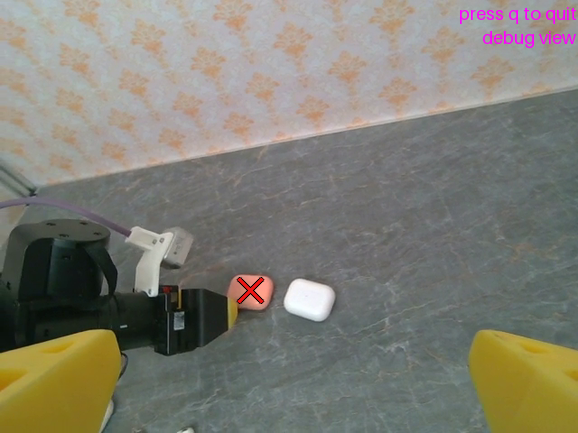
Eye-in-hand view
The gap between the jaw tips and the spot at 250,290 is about 36.5cm.
